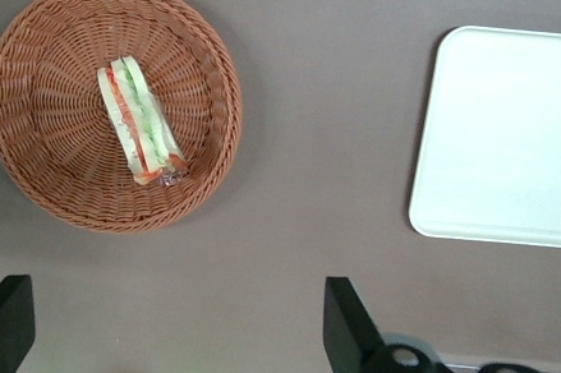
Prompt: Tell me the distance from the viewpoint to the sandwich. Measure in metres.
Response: Approximately 0.520 metres.

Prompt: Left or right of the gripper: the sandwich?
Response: Should be left.

